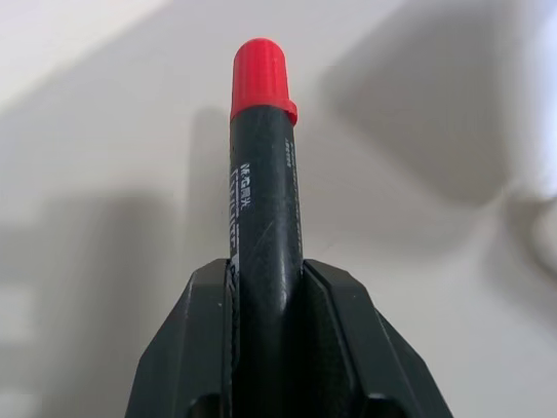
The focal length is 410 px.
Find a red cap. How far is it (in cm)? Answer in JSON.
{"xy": [261, 69], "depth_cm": 11.7}
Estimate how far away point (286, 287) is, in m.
0.085
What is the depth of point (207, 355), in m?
0.061
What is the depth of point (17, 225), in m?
0.158
